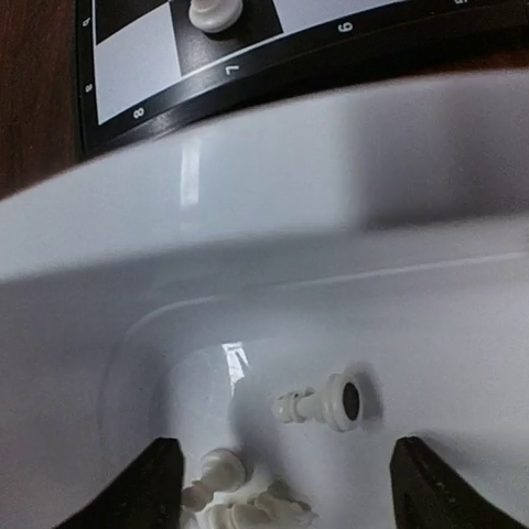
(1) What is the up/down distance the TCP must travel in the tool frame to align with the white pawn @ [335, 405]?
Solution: Up by 0.018 m.
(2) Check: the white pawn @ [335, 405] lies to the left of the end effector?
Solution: No.
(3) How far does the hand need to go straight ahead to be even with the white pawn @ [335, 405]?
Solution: 0.005 m.
